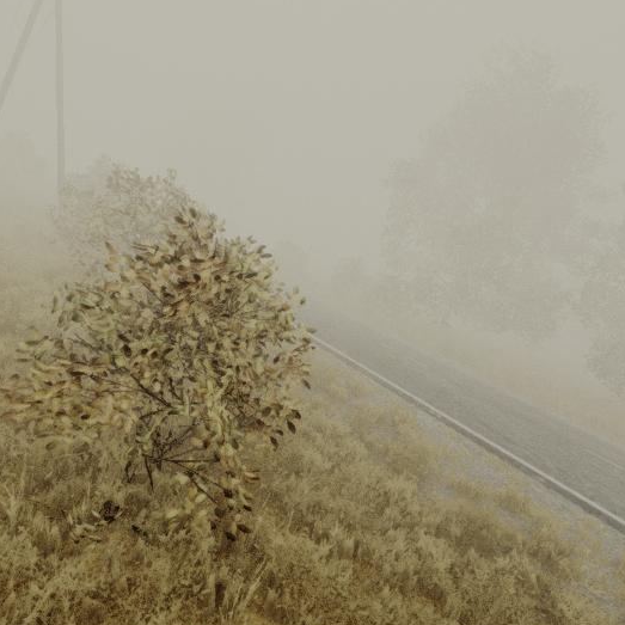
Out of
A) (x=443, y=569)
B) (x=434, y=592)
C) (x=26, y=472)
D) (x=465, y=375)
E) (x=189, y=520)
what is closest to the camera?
(x=189, y=520)

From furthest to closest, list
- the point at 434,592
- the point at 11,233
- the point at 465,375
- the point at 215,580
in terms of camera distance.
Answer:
1. the point at 465,375
2. the point at 11,233
3. the point at 434,592
4. the point at 215,580

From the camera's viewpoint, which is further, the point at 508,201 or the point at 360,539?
the point at 508,201

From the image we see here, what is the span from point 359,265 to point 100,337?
27.8 m

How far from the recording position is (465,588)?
420 cm

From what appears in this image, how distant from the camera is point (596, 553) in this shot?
5.84 meters

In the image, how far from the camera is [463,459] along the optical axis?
763 centimetres

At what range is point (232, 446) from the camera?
3.47m

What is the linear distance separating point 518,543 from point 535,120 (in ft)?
82.8

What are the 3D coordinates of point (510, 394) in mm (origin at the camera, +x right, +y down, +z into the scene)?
(7759, 3215, 14730)

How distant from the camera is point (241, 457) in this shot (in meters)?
4.46

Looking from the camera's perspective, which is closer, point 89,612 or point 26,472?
point 89,612

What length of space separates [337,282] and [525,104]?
59.5 feet

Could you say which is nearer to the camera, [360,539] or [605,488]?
[360,539]

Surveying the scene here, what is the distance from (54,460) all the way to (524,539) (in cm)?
589

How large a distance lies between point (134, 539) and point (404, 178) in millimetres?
25000

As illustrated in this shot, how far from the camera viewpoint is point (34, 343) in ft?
11.9

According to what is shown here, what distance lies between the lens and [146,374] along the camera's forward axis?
10.4ft

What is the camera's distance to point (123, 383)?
3.42 metres

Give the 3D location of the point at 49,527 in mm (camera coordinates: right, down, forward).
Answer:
(-2182, 1791, 3248)

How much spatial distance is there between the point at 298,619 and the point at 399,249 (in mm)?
28086

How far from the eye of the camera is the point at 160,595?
271cm
